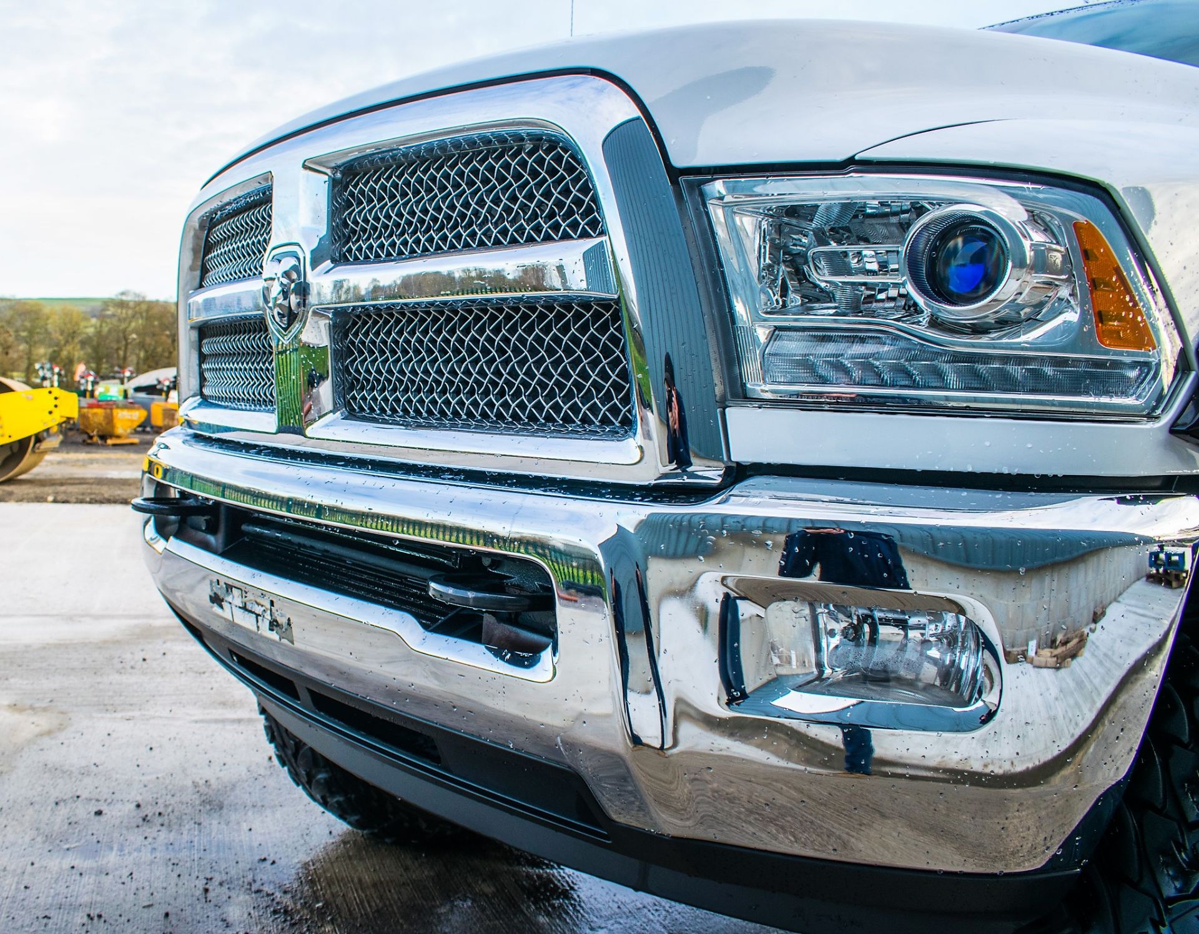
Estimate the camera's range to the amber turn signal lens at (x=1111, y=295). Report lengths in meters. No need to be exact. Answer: 1.2 metres
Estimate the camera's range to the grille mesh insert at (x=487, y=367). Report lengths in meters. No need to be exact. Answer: 1.6 metres
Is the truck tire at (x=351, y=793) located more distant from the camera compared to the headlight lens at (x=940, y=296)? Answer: yep
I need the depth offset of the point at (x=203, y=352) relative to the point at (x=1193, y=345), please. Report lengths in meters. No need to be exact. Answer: 1.0 metres
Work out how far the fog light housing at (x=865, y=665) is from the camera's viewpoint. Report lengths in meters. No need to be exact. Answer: 1.2 metres
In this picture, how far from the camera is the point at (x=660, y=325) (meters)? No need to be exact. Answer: 1.3 metres
